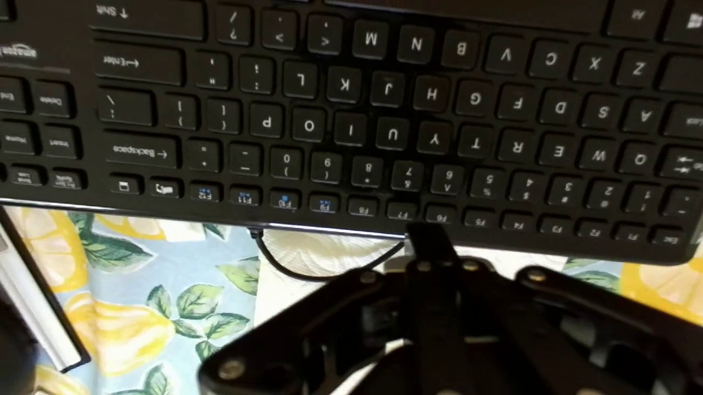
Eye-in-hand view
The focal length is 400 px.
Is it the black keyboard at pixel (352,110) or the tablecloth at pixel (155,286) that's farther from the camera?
tablecloth
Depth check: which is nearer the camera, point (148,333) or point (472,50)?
point (472,50)
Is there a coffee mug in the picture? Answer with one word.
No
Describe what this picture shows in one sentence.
A black keyboard lies upside down to the camera on a light blue cloth printed with lemons and leaves, with a dark gripper reaching in from the bottom edge.
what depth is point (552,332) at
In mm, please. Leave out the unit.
91
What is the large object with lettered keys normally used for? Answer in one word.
Typing
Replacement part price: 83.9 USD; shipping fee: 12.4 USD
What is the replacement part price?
83.9 USD
